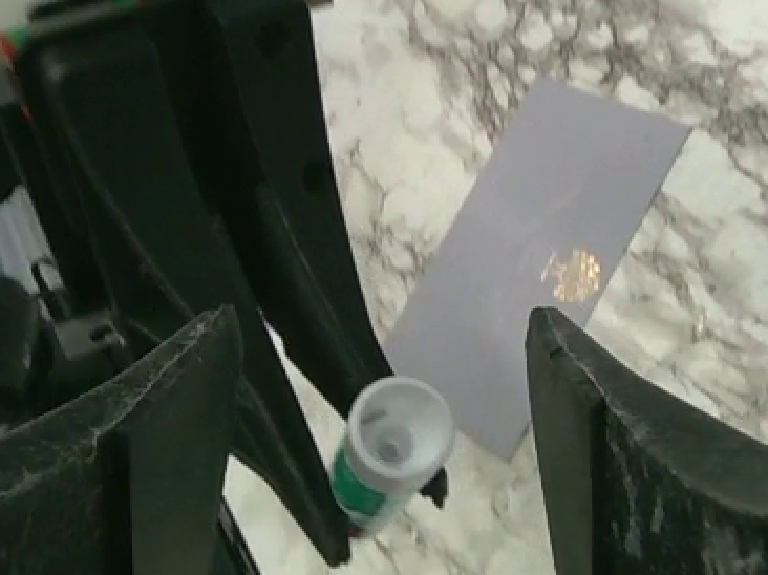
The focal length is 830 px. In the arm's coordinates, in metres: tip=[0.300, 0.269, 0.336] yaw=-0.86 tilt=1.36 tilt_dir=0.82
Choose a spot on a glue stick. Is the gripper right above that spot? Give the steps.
Glue stick: at (395, 445)
Where the gripper would land: (697, 510)
Offset right in the image ≈ -0.004 m
Offset up in the image ≈ -0.019 m (measured in the arm's xy plane; from this camera angle, the point appears above the landing spot)
Image right, in the arm's axes = (cos(yaw), sin(yaw)) = (cos(-0.86), sin(-0.86)) = (0.652, -0.758)
Image up, in the arm's axes = (-sin(yaw), cos(yaw)) = (0.758, 0.652)
Move = offset right × image right + offset up × image up = -0.004 × (0.652, -0.758) + (-0.019) × (0.758, 0.652) = (-0.017, -0.009) m
Target = tip + move = (0.300, 0.269) + (-0.017, -0.009) = (0.283, 0.260) m
Distance to move = √((-0.017)² + (-0.009)²) = 0.019 m
Lined up (within 0.02 m)? 0.019 < 0.02, so yes
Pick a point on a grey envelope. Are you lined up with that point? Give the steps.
Grey envelope: at (540, 236)
Where the gripper would land: (697, 510)
Offset right in the image ≈ -0.067 m
Offset up in the image ≈ 0.162 m
Image right, in the arm's axes = (cos(yaw), sin(yaw)) = (cos(-0.86), sin(-0.86)) = (0.652, -0.758)
Image up, in the arm's axes = (-sin(yaw), cos(yaw)) = (0.758, 0.652)
Move = offset right × image right + offset up × image up = -0.067 × (0.652, -0.758) + 0.162 × (0.758, 0.652) = (0.079, 0.156) m
Target = tip + move = (0.300, 0.269) + (0.079, 0.156) = (0.379, 0.425) m
Distance to move = √(0.079² + 0.156²) = 0.175 m
Lined up (within 0.02 m)? 0.175 ≥ 0.02, so no
